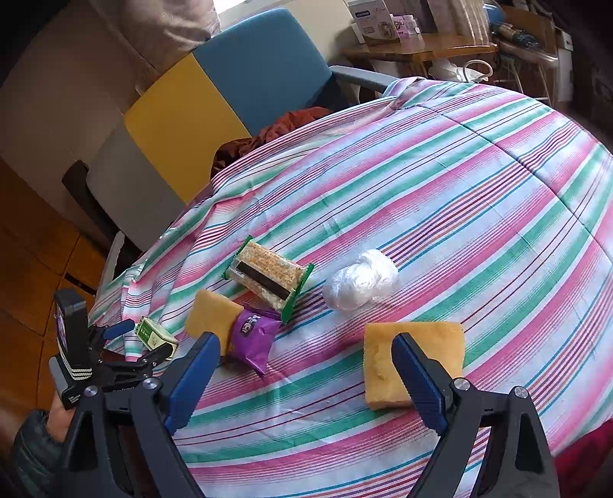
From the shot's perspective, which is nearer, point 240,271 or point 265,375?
point 265,375

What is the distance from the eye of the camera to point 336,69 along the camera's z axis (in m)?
0.629

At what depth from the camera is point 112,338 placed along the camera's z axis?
0.776 feet

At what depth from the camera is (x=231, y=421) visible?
19.0cm

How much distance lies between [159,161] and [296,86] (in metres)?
0.583

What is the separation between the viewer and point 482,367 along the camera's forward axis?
0.412ft

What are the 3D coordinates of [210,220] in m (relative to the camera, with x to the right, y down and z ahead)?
(-0.149, -0.074, 0.342)

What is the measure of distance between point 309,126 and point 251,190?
6.24 inches

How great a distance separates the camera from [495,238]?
165 millimetres

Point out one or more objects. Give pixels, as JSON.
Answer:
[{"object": "wooden side table", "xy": [418, 48]}]

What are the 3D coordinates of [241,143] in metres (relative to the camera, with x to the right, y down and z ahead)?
(-0.164, -0.324, 0.534)

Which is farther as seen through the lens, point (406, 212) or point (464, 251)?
point (406, 212)

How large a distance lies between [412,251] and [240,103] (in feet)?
2.564

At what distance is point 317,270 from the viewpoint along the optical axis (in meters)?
0.239

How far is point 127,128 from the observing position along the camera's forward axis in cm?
60.0

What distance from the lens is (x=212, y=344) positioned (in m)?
0.106

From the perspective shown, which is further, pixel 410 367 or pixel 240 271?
pixel 240 271

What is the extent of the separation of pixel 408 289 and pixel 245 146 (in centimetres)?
52.3
